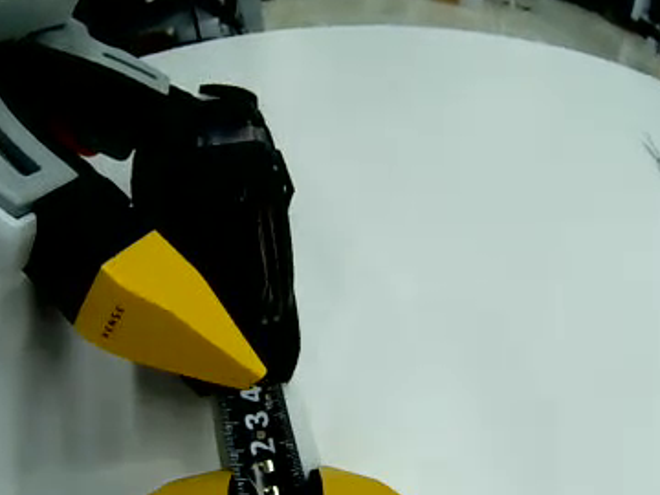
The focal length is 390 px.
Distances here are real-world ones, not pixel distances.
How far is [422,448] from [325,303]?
0.242ft

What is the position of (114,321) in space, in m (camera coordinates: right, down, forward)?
(-0.054, 0.018, 0.086)

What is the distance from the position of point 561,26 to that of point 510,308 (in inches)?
185.67

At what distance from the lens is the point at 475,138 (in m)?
0.266

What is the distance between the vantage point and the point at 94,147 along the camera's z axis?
5.60 inches

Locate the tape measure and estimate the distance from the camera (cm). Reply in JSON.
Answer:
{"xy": [226, 204], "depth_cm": 10.5}

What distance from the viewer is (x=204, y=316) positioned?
3.73 inches

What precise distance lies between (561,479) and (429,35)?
479 mm

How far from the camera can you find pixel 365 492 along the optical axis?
8.5 centimetres

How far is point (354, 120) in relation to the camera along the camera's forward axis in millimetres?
268

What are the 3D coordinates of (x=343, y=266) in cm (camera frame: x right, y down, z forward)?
(0.6, 0.9, 18.2)

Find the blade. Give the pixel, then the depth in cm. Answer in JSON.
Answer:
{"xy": [250, 426], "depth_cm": 11.7}

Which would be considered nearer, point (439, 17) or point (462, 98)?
point (462, 98)

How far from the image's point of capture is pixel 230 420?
11.8 centimetres

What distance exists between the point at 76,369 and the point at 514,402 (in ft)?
0.625

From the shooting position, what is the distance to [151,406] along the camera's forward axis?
132 mm

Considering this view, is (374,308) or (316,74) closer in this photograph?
(374,308)

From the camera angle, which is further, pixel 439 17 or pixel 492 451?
pixel 439 17

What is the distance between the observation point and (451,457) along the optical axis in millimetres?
126
